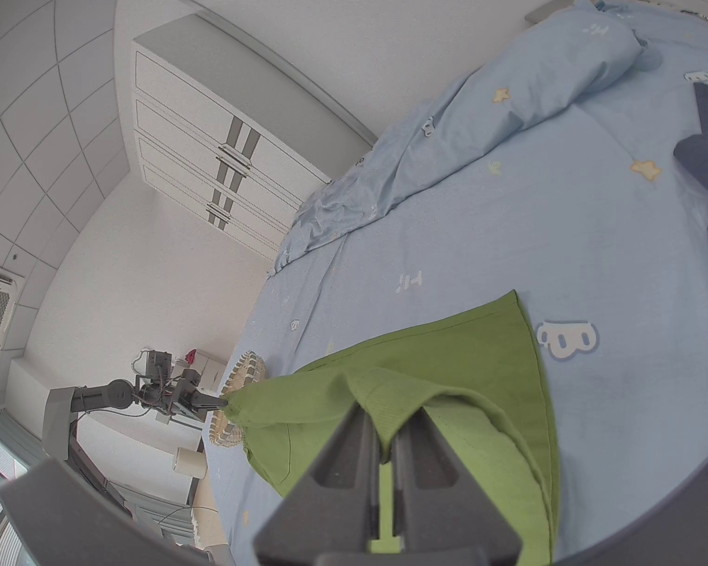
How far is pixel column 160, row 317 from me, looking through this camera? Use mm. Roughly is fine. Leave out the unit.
2659
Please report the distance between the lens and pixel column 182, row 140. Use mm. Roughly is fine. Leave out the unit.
1292
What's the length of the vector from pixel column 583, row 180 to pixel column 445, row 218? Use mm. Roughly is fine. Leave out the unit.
208
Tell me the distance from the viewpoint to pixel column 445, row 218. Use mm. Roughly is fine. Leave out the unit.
359
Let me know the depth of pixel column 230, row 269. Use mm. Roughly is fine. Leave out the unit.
2824
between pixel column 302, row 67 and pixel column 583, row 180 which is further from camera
pixel column 302, row 67
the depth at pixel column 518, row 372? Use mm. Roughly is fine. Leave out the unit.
168
